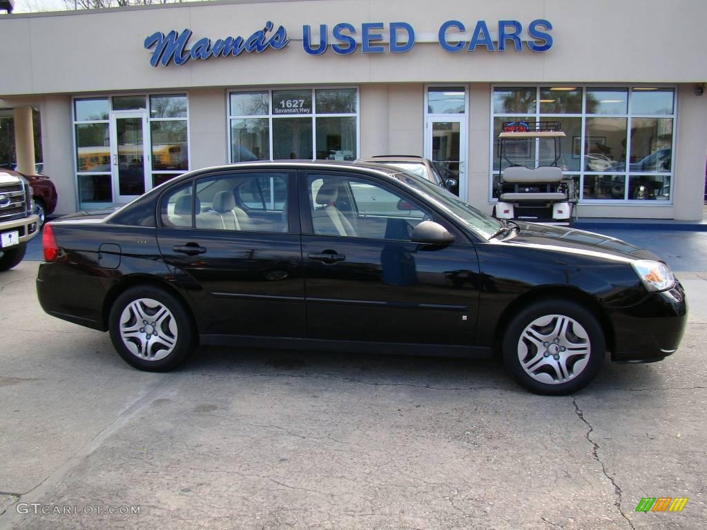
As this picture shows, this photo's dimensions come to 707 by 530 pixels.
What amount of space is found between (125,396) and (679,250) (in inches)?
389

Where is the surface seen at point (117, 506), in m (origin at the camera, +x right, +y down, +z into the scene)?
(-1.18, 1.20, 3.17)

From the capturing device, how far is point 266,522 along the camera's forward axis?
9.87ft

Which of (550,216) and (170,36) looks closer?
(550,216)

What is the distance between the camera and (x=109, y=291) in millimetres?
5023

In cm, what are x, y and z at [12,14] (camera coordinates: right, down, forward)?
(-845, -623, 1575)

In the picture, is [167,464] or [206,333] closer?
[167,464]

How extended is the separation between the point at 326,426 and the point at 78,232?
8.72 ft

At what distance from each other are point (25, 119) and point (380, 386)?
19215 millimetres

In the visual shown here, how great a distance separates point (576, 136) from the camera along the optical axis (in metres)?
14.9

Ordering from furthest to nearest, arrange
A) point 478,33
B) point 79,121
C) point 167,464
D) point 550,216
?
point 79,121 > point 478,33 > point 550,216 > point 167,464

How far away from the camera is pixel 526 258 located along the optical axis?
14.5 ft

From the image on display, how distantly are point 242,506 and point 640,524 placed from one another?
1897 millimetres

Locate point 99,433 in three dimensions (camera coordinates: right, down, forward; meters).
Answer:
(-1.60, 1.06, 3.99)

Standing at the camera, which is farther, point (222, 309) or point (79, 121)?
point (79, 121)

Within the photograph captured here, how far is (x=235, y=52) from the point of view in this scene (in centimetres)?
1453

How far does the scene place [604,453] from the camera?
3666mm

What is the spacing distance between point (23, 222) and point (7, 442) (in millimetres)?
5900

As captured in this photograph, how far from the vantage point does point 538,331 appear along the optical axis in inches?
174

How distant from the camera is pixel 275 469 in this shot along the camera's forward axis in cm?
350

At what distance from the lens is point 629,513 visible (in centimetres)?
306

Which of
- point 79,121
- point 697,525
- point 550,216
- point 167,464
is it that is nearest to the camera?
point 697,525

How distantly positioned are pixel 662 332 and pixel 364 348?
207 centimetres
